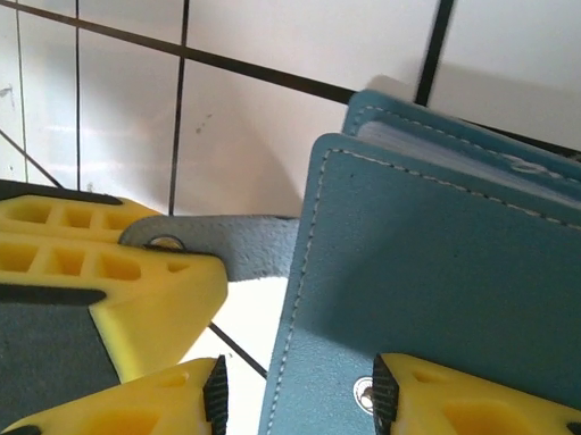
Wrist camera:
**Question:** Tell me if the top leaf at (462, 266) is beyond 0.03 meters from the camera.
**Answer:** yes

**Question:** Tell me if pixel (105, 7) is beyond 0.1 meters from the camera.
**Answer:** yes

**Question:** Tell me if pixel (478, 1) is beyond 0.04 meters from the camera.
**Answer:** yes

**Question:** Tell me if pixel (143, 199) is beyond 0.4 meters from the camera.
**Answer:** no

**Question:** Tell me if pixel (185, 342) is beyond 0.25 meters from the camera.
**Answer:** no

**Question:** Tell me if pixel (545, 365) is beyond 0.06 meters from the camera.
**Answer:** yes

